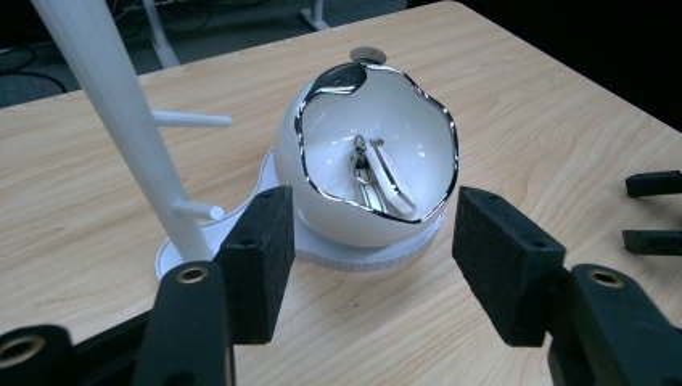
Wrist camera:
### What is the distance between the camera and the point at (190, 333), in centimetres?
Approx. 5.5 centimetres.

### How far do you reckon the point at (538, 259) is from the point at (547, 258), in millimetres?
Approx. 2 millimetres.

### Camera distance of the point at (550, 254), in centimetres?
Approx. 7.3 centimetres.

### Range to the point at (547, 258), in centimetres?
Approx. 7.3 centimetres.

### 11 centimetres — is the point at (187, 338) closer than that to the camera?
Yep.

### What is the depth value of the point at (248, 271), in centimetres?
Approx. 7.5 centimetres.

